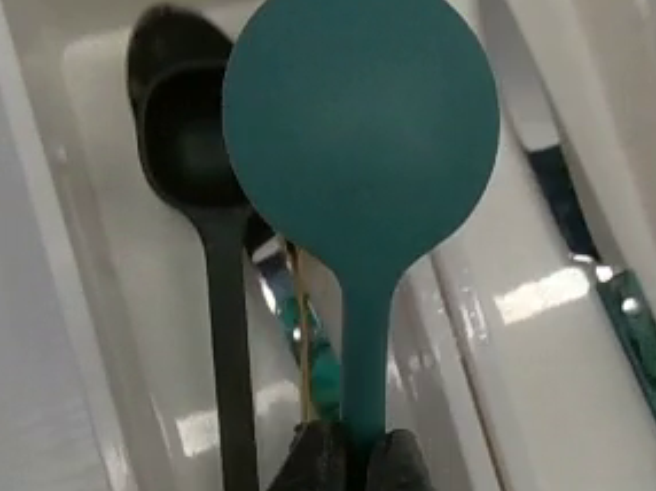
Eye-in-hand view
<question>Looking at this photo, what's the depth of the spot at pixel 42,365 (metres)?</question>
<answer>roughly 0.292 m</answer>
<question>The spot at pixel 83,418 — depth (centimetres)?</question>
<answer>roughly 28.8 cm</answer>
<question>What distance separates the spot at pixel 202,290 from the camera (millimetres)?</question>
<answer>roughly 296 mm</answer>
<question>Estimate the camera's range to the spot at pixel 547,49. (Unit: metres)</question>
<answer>roughly 0.317 m</answer>
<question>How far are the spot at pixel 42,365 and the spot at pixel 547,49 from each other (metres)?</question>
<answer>roughly 0.201 m</answer>
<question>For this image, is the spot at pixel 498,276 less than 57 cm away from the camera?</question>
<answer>yes</answer>
